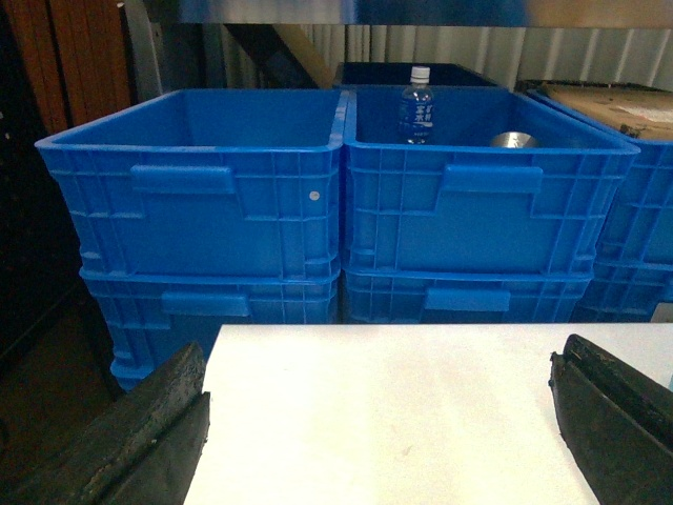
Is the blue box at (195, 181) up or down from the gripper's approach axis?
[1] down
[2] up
1
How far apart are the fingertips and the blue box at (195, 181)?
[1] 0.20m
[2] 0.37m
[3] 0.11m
2
